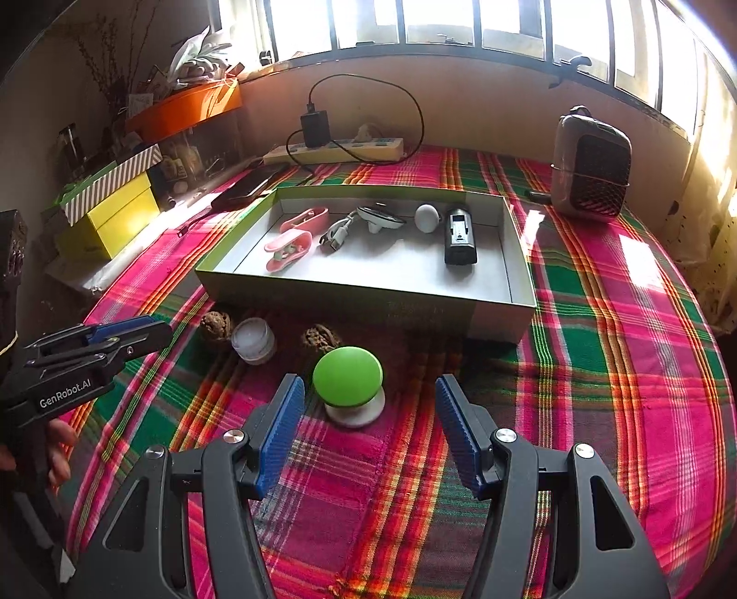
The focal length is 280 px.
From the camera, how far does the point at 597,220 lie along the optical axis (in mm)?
263

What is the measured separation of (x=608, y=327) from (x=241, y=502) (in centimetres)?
24.9

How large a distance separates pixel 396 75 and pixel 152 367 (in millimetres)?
580

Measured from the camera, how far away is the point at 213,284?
0.198 metres

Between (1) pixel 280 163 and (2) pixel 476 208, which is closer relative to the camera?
(2) pixel 476 208

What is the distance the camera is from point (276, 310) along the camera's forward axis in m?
0.201

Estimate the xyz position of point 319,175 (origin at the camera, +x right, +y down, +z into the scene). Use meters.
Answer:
(-0.072, -0.207, 0.401)

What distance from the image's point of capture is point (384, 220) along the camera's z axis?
23.7cm

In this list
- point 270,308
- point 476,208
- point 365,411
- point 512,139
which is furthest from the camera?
point 512,139

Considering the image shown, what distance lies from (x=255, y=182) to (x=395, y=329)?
34.3 cm

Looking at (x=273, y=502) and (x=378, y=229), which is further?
(x=378, y=229)

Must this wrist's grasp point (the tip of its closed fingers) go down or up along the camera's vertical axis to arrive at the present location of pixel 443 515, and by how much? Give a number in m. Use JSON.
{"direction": "down", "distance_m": 0.061}

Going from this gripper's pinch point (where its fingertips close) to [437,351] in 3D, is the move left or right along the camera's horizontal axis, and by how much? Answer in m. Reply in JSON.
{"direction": "right", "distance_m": 0.042}

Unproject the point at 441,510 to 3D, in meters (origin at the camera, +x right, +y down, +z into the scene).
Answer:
(0.036, 0.096, 0.107)

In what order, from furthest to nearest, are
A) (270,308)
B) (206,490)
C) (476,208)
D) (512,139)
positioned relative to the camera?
(512,139), (476,208), (270,308), (206,490)

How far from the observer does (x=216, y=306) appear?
8.48 inches

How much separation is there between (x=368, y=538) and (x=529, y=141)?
2.018 feet

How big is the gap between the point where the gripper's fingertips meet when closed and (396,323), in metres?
0.058

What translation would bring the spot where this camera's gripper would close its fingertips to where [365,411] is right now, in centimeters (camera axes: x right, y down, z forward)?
(-0.1, 1.7, 1.2)

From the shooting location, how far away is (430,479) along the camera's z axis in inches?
4.65

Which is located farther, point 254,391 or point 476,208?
point 476,208

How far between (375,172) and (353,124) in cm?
21.7

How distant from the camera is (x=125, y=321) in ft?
0.498

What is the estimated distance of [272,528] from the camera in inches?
4.08

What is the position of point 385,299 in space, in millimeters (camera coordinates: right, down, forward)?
(11, -5, 164)

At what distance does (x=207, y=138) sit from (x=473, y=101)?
539 mm

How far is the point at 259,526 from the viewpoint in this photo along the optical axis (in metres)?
0.104
